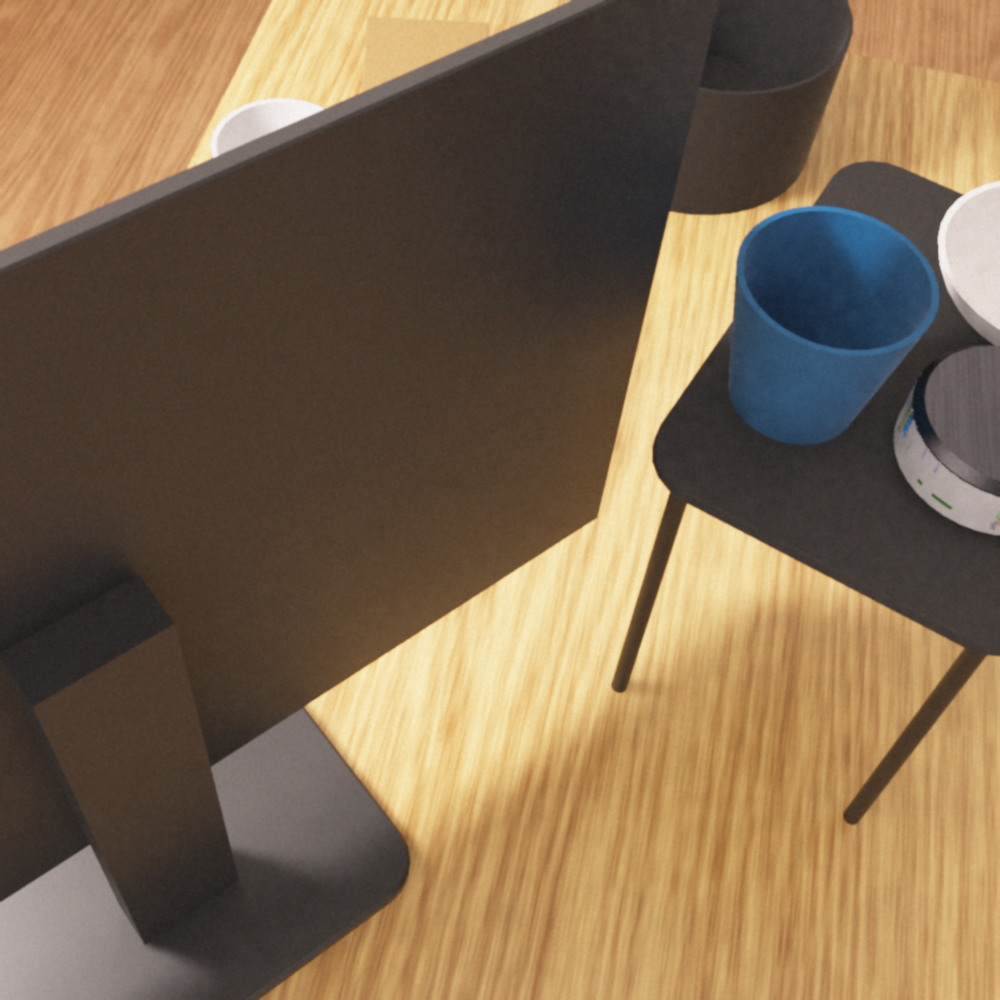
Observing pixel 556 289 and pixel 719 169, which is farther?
pixel 719 169

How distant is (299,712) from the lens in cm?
76.3

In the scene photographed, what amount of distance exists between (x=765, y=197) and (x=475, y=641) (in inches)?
17.40

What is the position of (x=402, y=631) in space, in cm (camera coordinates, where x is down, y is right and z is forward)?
(6.6, -4.9, 68.7)

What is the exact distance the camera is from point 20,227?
2.219 meters

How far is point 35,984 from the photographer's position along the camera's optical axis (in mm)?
670

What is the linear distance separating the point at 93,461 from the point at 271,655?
196 mm

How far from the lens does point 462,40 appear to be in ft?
3.559

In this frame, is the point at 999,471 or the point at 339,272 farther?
the point at 999,471

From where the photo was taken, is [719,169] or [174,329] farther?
[719,169]

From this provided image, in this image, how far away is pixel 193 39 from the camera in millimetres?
2519

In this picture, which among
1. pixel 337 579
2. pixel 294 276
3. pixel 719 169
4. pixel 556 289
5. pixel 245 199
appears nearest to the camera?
pixel 245 199

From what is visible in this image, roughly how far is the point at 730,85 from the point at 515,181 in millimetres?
697

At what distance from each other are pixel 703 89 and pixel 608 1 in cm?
51.5

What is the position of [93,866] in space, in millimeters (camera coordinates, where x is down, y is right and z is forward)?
(189, -210, 705)

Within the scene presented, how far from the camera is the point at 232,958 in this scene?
2.244 ft

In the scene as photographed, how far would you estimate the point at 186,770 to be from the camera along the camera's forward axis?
575 millimetres

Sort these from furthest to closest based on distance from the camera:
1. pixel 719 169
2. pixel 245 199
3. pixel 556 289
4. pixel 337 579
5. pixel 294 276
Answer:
pixel 719 169 > pixel 337 579 > pixel 556 289 > pixel 294 276 > pixel 245 199

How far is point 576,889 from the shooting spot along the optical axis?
0.727m

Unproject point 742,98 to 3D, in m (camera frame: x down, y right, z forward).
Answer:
(-0.275, 0.166, 0.936)

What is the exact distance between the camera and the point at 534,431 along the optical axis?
626 millimetres

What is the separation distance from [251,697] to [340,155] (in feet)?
0.983

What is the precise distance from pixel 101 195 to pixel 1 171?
17.8cm
